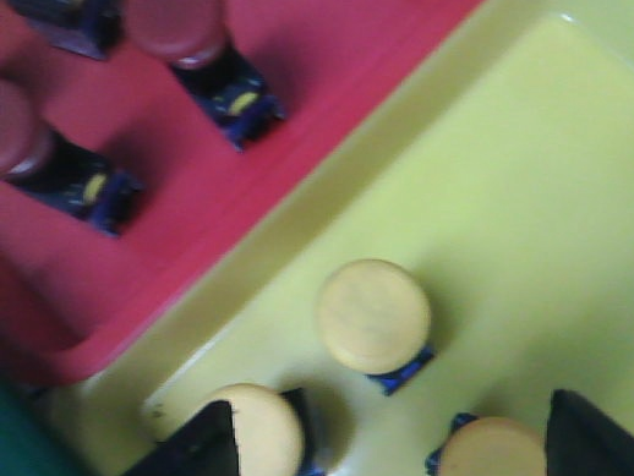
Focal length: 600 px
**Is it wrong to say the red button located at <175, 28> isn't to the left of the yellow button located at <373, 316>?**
yes

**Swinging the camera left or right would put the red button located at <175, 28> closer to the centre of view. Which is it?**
left

